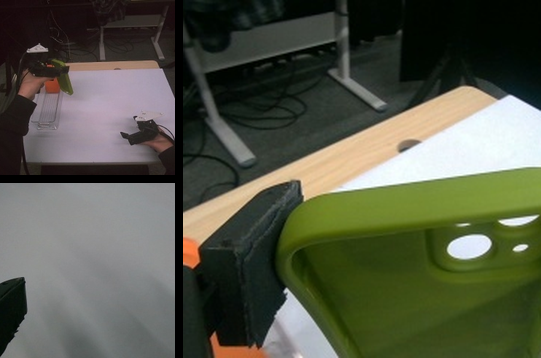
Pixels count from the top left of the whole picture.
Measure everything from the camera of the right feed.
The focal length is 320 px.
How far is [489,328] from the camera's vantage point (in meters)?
0.107

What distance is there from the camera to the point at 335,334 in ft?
0.321

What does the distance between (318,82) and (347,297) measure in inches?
76.74

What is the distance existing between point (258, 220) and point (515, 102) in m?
0.609

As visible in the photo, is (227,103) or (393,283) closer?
(393,283)

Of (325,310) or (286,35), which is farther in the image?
(286,35)

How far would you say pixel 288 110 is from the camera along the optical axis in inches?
68.01

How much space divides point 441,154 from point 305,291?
415 millimetres

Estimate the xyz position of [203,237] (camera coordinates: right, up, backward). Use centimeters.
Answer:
(-18.4, -6.9, -39.9)

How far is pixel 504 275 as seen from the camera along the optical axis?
0.087m

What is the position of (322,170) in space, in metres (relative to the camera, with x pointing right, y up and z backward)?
(-0.055, 0.012, -0.478)

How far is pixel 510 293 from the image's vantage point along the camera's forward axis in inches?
3.56

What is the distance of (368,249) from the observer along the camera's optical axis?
0.083m

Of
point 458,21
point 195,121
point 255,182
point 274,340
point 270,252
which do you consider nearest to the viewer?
point 270,252

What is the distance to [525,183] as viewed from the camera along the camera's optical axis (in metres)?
0.068

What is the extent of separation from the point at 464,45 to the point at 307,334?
161.2 centimetres

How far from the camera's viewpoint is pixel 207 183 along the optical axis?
137.0cm
